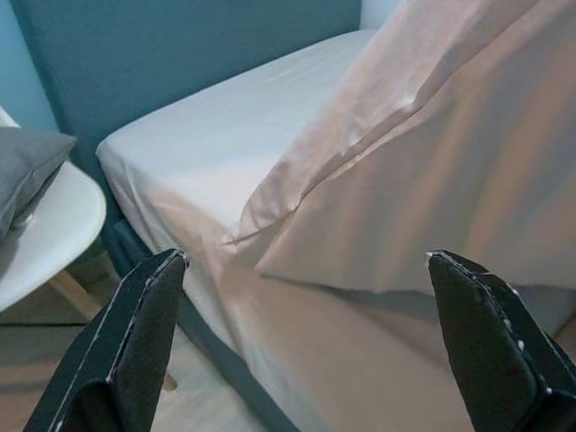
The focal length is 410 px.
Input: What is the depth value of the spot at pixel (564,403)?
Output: 2.6 inches
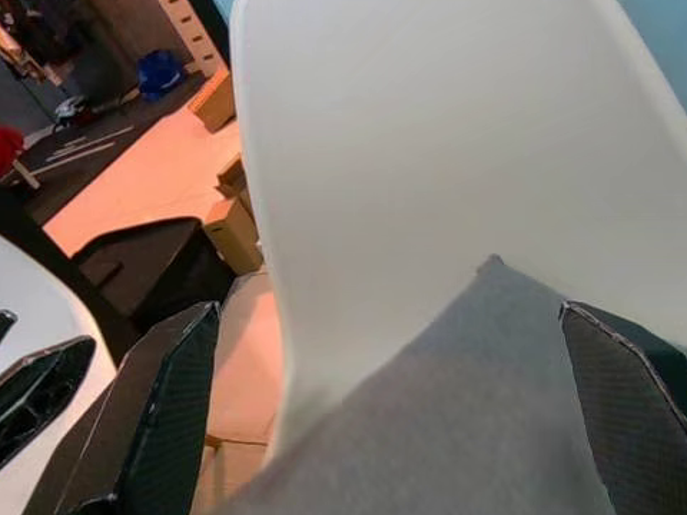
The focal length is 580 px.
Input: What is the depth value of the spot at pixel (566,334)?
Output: 4.5 inches
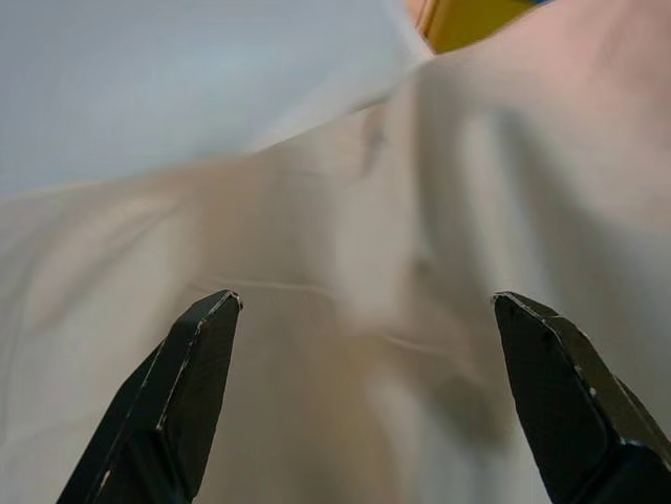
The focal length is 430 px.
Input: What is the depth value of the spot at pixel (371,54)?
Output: 13.3 inches
